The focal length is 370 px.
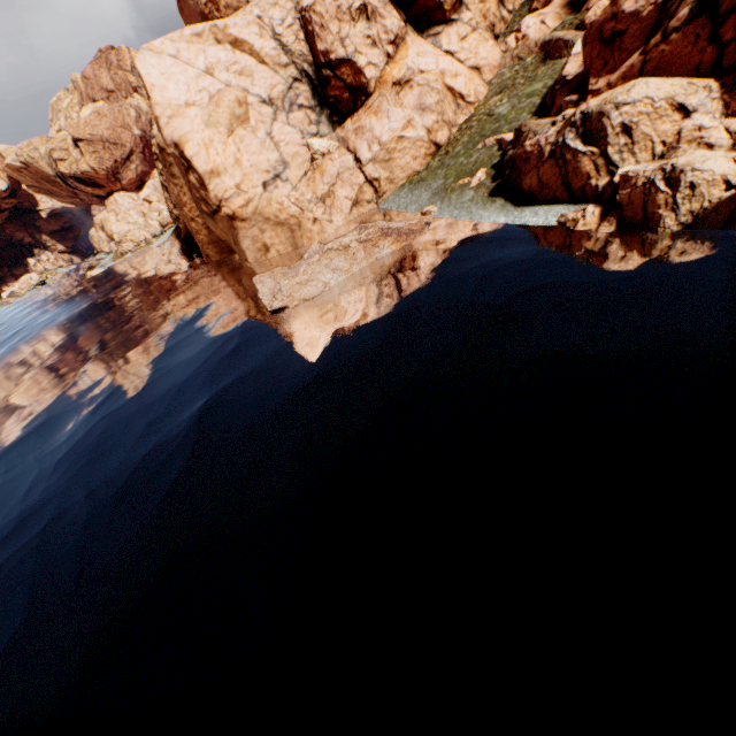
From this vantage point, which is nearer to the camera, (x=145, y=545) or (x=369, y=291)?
(x=145, y=545)

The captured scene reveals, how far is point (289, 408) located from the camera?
51.1ft

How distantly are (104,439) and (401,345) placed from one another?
1638 cm

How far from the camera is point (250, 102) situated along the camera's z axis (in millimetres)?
38750

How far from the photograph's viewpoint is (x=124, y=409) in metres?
21.2

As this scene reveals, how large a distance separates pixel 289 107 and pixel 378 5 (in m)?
13.0

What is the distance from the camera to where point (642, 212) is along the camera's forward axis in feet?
52.7

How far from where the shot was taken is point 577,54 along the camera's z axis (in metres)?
25.1

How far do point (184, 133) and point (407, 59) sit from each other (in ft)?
74.2

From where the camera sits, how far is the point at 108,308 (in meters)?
44.5

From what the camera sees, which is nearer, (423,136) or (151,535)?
(151,535)

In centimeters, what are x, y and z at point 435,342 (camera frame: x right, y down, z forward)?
(283, -109, 1548)

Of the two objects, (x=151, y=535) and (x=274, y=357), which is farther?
(x=274, y=357)

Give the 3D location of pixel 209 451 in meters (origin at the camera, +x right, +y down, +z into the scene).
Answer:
(-6.56, 3.46, 15.27)

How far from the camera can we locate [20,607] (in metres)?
12.4

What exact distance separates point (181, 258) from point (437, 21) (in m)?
40.1

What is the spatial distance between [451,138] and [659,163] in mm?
22022

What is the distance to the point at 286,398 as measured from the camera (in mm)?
16188

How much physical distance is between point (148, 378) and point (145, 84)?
29.7m

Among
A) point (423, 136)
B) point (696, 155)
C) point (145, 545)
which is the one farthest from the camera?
point (423, 136)

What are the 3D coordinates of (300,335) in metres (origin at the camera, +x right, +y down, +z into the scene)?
(-3.74, -1.82, 20.45)

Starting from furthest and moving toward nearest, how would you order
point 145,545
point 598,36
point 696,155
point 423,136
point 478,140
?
point 423,136, point 478,140, point 598,36, point 696,155, point 145,545

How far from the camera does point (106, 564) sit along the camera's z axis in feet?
40.9
